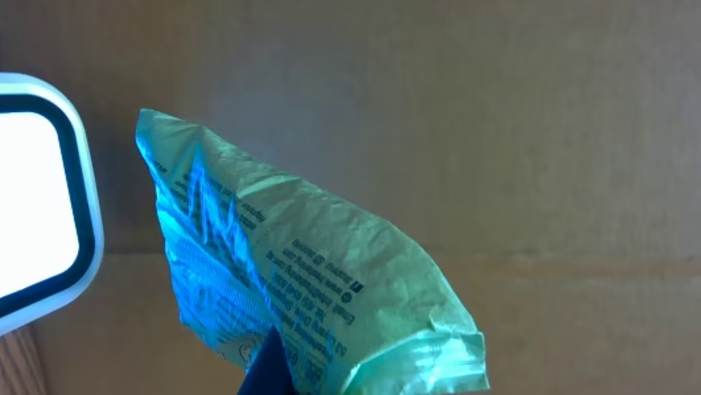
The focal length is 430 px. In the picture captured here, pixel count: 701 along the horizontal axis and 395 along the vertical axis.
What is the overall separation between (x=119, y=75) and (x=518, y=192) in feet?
0.638

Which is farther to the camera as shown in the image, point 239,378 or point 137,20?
point 239,378

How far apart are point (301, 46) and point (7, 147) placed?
0.117 metres

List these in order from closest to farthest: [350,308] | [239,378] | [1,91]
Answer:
[350,308], [1,91], [239,378]

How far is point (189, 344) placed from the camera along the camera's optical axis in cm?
23.2

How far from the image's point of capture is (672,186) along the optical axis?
0.175 metres

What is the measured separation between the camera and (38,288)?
14.9 centimetres

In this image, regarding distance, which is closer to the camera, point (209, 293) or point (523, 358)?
point (209, 293)

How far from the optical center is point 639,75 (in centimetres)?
16.8

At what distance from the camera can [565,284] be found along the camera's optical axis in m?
0.191

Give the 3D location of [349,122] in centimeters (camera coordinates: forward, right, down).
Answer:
(19.1, -0.1, -3.4)

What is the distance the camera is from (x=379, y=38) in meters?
0.181

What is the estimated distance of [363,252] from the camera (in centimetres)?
7.9

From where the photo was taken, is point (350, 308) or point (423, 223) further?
point (423, 223)

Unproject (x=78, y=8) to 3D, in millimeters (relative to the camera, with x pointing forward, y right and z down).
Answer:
(200, -132, -91)

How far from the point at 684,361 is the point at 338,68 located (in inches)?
7.77

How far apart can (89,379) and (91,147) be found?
5.53 inches

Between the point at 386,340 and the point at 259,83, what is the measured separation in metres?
0.154

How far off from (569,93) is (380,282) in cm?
14.1

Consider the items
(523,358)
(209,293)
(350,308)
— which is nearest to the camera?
(350,308)

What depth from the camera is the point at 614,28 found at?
165mm

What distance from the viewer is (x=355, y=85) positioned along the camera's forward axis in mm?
187

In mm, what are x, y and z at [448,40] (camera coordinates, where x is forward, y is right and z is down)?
(176, 40, -65)
